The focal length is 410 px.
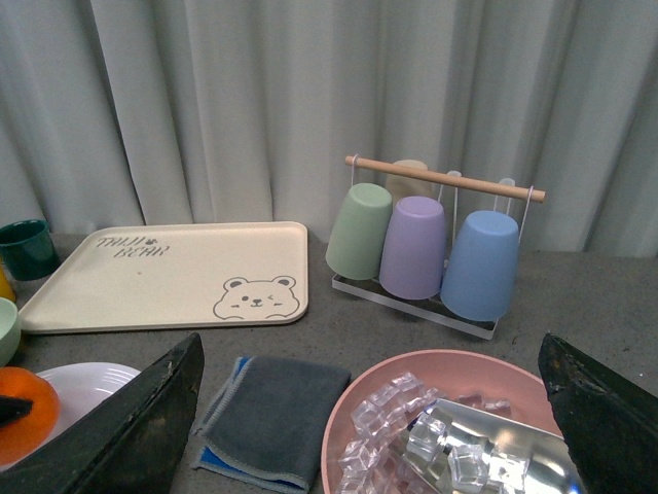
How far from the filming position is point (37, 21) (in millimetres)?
551

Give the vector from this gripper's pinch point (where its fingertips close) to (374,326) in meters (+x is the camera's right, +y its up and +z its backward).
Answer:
(0.051, -0.075, -0.435)

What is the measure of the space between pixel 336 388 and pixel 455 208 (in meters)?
0.28

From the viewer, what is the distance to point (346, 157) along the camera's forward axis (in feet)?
1.91

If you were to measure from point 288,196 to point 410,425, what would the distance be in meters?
0.48

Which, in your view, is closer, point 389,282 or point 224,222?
point 389,282

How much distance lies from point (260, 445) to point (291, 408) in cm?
4.8

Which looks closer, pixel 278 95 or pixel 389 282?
pixel 389 282

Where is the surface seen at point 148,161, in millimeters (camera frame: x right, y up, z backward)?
(-291, 147, -656)

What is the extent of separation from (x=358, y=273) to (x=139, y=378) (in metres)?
0.46

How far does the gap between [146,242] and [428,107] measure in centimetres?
51.8

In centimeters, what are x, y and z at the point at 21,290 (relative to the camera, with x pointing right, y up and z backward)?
(-46.7, -5.9, -61.4)

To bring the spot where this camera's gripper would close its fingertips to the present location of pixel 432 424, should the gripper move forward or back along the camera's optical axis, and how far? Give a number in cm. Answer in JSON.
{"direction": "forward", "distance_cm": 20.8}

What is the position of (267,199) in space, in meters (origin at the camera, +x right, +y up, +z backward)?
(-0.109, 0.094, -0.727)

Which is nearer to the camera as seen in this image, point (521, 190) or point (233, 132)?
point (521, 190)

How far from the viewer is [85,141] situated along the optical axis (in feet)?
2.12

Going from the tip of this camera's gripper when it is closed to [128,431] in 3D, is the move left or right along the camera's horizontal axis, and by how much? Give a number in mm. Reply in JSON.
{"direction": "left", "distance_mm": 42}

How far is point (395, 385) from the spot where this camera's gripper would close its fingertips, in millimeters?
272

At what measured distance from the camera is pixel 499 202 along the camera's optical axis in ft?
1.75

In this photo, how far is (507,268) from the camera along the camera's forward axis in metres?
0.43

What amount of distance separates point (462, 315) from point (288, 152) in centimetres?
38.0

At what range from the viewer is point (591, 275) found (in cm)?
64.1

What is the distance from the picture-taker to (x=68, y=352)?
49.9 centimetres

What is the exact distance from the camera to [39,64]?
58.0cm

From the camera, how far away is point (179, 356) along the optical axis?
0.286ft

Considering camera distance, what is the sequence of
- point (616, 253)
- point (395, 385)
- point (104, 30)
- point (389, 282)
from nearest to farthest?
point (395, 385) → point (389, 282) → point (104, 30) → point (616, 253)

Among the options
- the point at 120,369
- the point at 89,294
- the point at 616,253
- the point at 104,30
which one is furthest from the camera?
the point at 616,253
